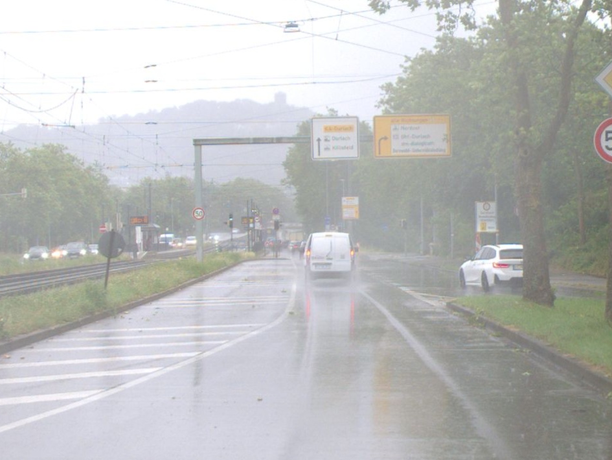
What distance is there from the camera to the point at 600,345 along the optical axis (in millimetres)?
26533

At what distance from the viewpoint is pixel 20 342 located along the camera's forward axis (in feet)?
95.5

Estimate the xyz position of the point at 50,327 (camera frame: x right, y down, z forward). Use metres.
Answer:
(-3.73, 1.42, 32.59)

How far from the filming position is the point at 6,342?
28.5 m

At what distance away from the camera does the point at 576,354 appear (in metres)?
27.6

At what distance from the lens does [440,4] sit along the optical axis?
4140 centimetres

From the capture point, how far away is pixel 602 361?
92.1ft

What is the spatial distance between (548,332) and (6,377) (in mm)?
11299

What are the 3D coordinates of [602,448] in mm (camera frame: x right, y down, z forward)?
(3744, 2742, 27897)

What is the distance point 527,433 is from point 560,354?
1214 millimetres

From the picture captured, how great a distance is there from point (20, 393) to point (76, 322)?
46.7 feet

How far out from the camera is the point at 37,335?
31440 mm

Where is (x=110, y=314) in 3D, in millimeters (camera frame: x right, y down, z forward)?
(-3509, 1511, 39871)

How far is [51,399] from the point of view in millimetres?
20644

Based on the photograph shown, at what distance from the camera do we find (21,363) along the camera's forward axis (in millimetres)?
26280
